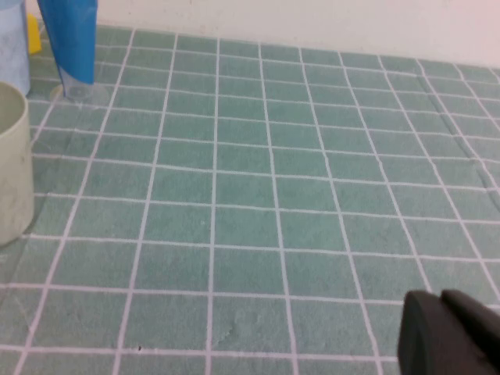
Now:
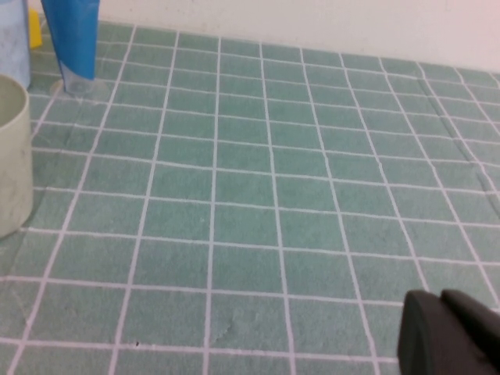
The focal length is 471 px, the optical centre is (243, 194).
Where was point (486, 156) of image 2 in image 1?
[487, 152]
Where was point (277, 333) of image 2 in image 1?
[279, 334]
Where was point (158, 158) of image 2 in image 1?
[158, 162]
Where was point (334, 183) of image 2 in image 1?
[335, 183]
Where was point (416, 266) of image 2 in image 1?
[417, 264]
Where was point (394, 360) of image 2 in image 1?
[396, 359]
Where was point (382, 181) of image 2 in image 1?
[382, 180]
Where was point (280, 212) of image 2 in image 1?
[281, 213]
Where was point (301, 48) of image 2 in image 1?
[300, 48]
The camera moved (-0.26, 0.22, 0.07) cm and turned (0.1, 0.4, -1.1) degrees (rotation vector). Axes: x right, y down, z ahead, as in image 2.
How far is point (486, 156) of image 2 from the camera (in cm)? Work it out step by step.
Match in image 1: (487, 152)
Lens distortion: small
Corrected for the turn = (487, 152) rotated by (-0.1, -0.4, 1.1) degrees = (484, 158)
Shift in x = 484 - 486 = -2 px, too small to triangulate
Estimated depth: about 47.1 cm
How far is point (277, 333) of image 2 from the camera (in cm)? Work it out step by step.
Match in image 1: (279, 334)
Lens distortion: small
Corrected for the turn = (279, 334) rotated by (-0.1, -0.4, 1.1) degrees = (273, 335)
Shift in x = 273 - 277 = -4 px, too small to triangulate
Estimated depth: about 28.5 cm
